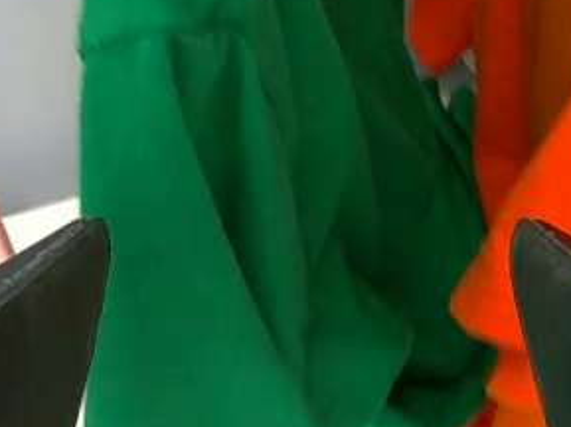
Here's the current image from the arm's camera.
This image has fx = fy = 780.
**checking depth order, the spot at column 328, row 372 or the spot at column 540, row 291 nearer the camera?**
The spot at column 540, row 291

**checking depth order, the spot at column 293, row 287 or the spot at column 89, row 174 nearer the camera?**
The spot at column 89, row 174

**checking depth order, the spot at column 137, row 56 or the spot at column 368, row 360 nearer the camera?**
The spot at column 137, row 56

